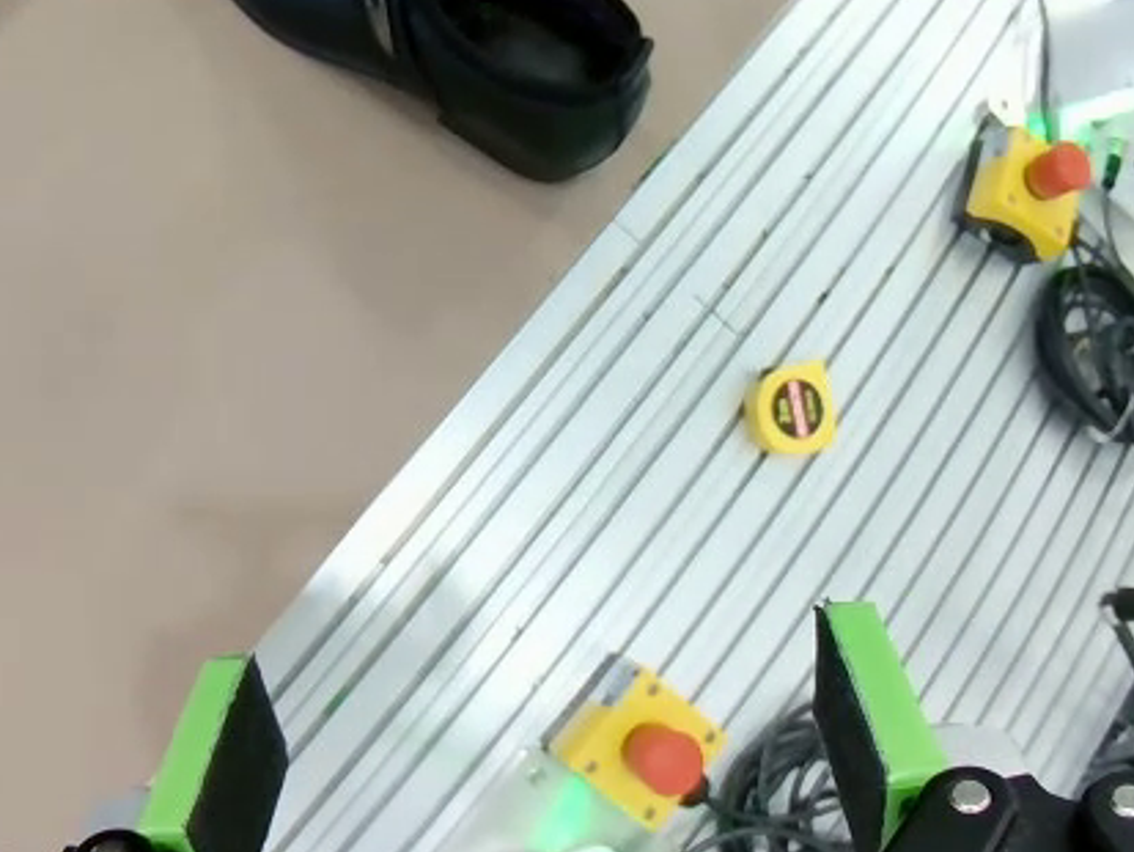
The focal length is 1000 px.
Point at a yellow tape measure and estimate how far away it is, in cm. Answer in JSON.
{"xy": [792, 408], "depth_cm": 63.8}
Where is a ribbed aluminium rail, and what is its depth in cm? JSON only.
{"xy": [800, 248], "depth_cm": 67.6}
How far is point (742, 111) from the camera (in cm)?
67.7
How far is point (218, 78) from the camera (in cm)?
44.8
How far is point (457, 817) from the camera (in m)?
0.572
